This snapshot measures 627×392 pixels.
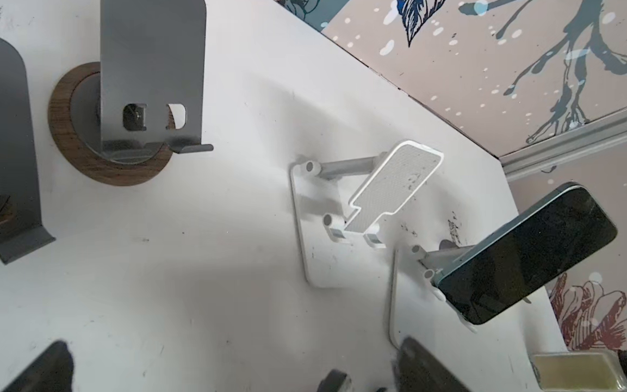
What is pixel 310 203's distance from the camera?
0.37 m

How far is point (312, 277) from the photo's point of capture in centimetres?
34.7

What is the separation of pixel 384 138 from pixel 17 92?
1.542 ft

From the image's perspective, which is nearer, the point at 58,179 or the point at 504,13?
the point at 58,179

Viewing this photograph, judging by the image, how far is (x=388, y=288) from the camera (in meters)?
0.43

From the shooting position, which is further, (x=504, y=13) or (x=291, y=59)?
(x=504, y=13)

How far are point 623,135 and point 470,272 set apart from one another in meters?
0.61

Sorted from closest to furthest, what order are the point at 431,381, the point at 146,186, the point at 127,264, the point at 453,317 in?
the point at 431,381, the point at 127,264, the point at 146,186, the point at 453,317

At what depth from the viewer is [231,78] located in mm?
355

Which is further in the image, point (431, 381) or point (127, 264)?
point (127, 264)

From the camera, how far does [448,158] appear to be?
0.68 metres

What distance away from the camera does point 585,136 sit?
2.752 ft

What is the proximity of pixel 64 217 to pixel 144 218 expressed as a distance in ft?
0.17

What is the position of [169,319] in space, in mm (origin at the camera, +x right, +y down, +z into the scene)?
(-95, 76, 238)

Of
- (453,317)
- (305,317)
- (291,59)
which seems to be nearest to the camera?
(305,317)

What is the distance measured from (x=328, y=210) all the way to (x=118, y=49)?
25.6cm

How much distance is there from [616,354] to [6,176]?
67.6 cm

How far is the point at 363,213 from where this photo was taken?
339mm

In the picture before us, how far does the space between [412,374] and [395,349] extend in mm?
327

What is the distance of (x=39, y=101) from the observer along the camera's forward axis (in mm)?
207

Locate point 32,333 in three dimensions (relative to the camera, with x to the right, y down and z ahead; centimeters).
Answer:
(-15.0, 7.0, 17.8)

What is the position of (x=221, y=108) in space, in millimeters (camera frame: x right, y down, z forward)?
(-87, -78, 330)

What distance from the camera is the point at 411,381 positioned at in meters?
0.10
